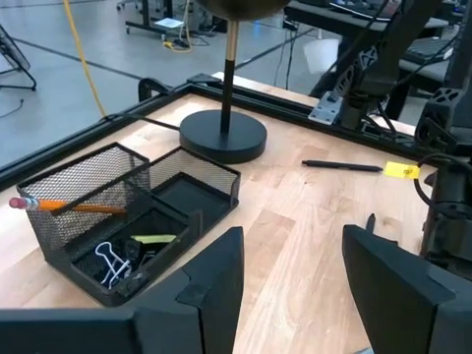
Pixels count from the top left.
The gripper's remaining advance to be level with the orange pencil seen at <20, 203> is 10.5 cm.
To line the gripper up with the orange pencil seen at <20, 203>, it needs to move 18.0 cm to the left.
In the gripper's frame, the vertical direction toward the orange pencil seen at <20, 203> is down.
